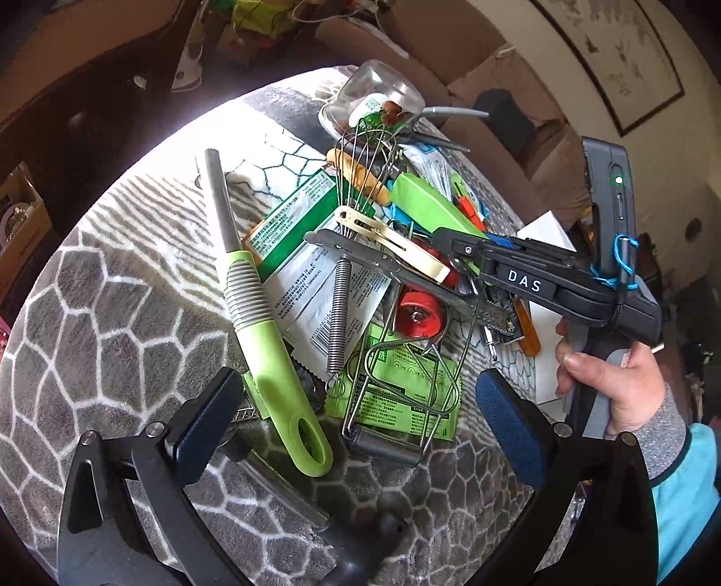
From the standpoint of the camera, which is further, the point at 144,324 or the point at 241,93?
the point at 241,93

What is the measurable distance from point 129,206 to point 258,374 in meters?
0.12

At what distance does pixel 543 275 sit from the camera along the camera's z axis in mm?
123

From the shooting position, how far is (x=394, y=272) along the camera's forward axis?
18.0 centimetres

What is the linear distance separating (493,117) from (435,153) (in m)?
1.10

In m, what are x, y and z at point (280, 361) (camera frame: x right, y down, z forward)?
(-0.038, 0.034, 0.126)

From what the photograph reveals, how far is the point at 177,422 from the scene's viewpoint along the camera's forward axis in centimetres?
6.6

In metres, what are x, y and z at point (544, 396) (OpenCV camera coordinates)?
(0.264, 0.151, 0.311)

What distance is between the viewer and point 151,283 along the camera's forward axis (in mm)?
115

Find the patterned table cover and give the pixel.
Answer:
(112, 325)

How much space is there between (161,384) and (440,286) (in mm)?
184

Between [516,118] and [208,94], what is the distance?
1.40m

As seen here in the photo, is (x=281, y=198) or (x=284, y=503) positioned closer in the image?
(x=284, y=503)

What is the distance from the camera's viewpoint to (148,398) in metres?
0.09

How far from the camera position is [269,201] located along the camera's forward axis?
0.18 metres

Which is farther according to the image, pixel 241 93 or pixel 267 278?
pixel 241 93

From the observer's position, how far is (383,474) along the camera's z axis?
0.492 ft

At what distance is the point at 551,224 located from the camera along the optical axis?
1.524 feet
